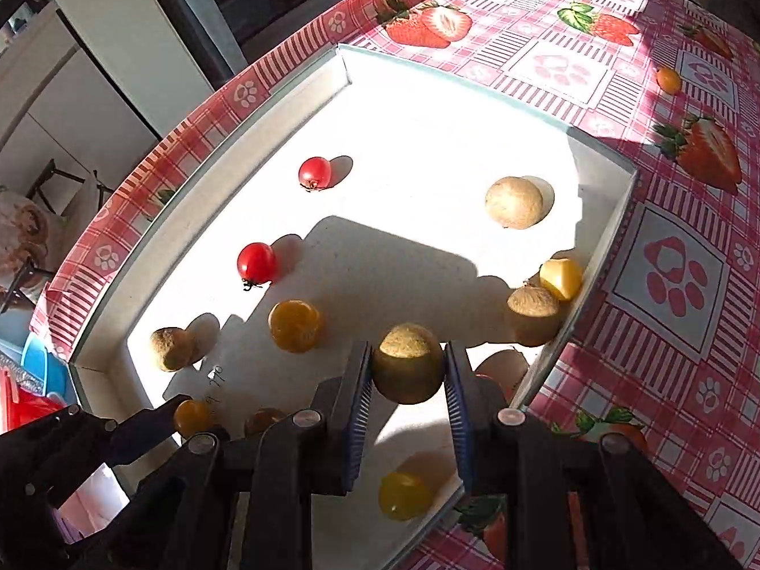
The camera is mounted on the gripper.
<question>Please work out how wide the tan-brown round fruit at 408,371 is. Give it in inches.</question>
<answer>Approximately 0.9in.</answer>
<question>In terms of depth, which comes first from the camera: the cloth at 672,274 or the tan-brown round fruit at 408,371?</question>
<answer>The tan-brown round fruit is nearer.</answer>
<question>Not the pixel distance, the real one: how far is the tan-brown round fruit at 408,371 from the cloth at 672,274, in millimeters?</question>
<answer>~152mm</answer>
